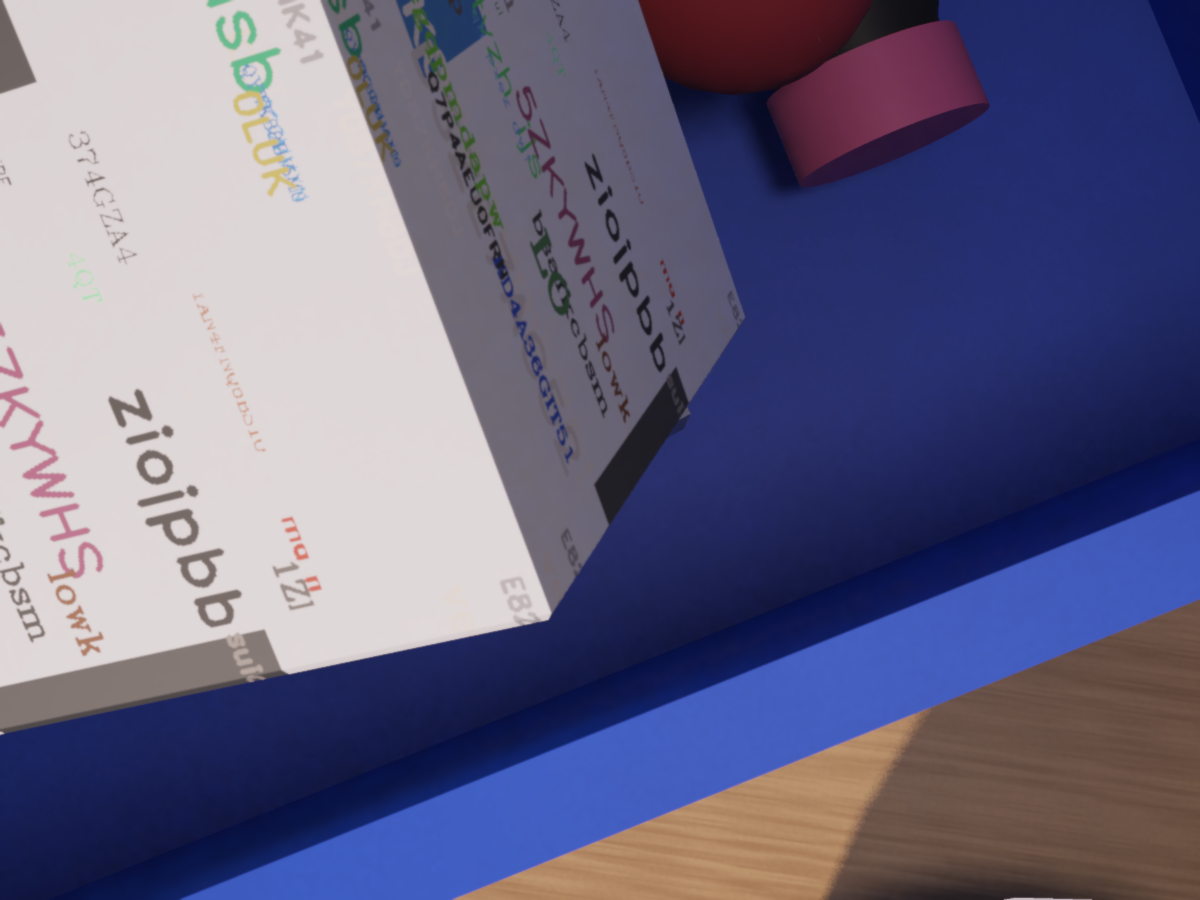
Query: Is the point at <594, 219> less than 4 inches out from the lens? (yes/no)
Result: no
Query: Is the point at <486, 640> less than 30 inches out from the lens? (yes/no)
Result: yes
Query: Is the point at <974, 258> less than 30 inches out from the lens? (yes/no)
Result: yes
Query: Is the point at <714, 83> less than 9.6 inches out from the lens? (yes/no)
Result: no
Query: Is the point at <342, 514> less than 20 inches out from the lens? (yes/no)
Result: yes
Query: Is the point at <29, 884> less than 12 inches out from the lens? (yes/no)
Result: no
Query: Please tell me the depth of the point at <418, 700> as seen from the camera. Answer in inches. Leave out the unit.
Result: 14.9
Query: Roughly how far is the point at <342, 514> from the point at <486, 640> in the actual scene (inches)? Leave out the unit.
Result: 7.3
